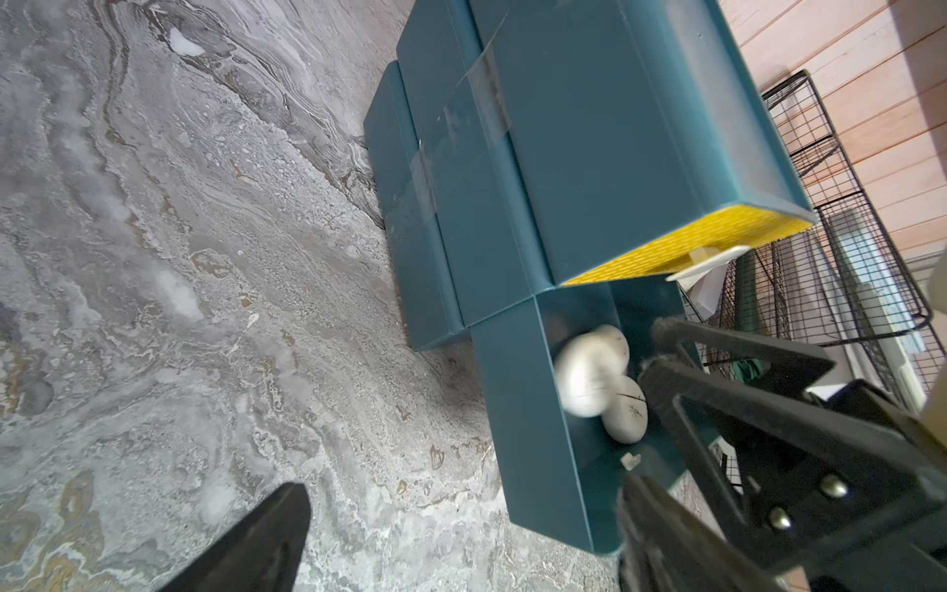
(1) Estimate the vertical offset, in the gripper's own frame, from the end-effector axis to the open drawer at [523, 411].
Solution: Down 43 mm.
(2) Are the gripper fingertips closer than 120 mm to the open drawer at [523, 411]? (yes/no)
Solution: Yes.
